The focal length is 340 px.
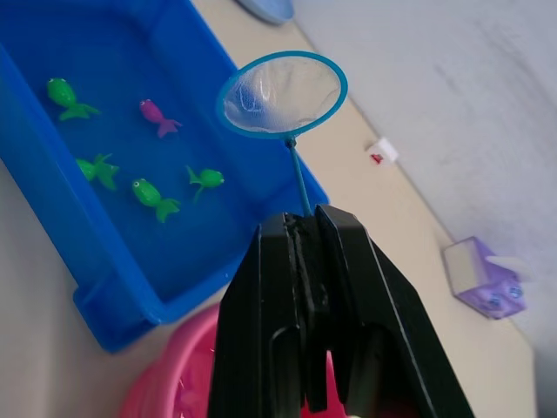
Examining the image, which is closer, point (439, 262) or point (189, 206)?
point (189, 206)

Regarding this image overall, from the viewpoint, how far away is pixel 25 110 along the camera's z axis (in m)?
0.167

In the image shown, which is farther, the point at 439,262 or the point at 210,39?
the point at 439,262

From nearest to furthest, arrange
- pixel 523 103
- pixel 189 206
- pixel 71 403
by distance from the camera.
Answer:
pixel 71 403 → pixel 189 206 → pixel 523 103

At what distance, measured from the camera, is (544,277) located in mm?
683

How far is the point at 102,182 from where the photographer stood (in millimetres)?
239

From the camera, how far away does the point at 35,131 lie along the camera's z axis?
0.550 feet

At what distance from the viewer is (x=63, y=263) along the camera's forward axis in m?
0.209

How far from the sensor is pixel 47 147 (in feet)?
0.550

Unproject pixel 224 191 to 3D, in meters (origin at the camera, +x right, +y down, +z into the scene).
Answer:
(-0.051, -0.014, 0.316)

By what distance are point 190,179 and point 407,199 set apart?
1.644ft

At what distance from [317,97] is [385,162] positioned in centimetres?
51.9

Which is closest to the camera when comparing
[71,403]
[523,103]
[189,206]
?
[71,403]

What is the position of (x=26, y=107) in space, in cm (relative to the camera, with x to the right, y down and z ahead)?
(-12.5, -4.9, 16.7)

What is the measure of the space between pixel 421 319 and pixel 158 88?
1.060 feet

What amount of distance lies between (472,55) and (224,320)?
728mm

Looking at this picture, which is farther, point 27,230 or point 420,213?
point 420,213

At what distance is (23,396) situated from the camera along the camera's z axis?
0.173m

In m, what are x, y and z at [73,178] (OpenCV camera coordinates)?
(-0.104, -0.014, 0.171)

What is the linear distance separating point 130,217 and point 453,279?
23.05 inches

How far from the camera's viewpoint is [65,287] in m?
0.204

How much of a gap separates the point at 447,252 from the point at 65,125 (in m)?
0.651

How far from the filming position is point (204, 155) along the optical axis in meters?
0.320
